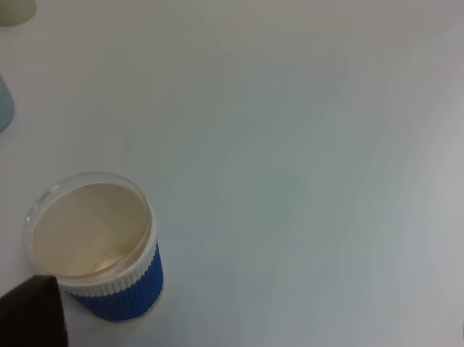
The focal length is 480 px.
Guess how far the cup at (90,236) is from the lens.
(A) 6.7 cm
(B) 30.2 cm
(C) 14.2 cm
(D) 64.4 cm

(B)

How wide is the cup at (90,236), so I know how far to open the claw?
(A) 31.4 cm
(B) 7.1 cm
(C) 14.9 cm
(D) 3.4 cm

(B)

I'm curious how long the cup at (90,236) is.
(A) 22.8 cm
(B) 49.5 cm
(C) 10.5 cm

(C)

